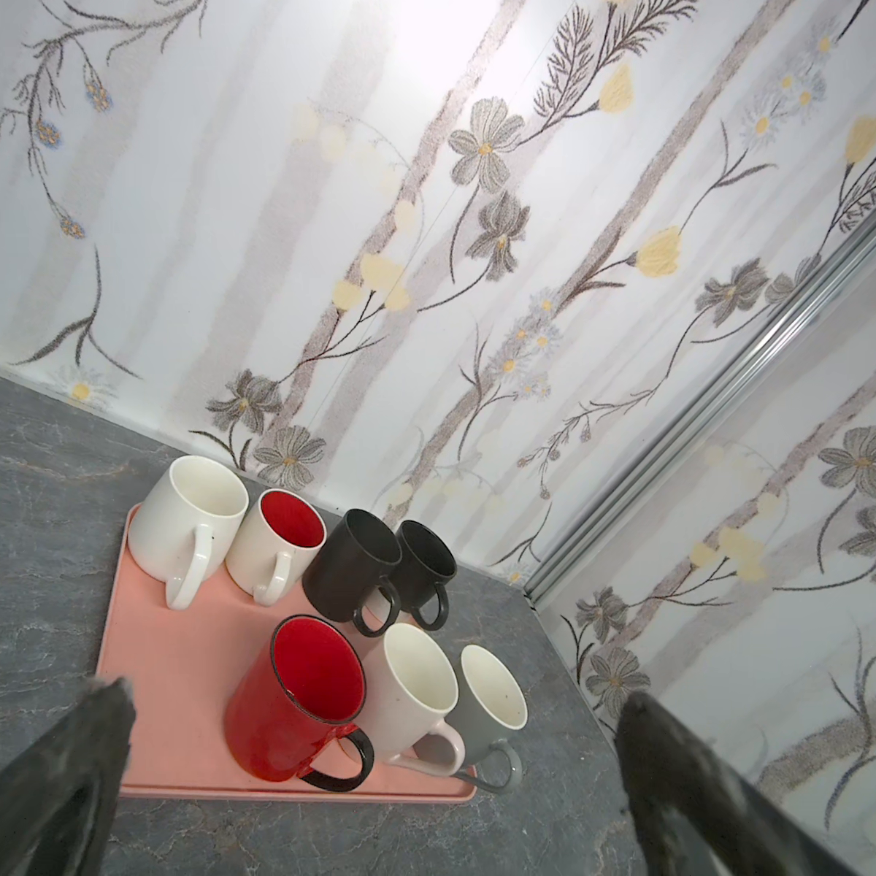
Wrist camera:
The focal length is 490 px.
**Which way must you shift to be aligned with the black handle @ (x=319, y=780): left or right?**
left

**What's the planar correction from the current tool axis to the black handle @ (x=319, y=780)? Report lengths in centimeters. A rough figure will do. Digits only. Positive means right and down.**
(-4, 31)

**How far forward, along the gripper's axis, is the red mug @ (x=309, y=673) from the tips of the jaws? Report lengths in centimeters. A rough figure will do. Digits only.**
23

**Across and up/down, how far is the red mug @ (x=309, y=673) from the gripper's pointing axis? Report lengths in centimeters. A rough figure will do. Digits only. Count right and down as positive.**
(-5, 28)

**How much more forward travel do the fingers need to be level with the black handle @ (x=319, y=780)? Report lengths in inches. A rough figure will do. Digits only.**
7

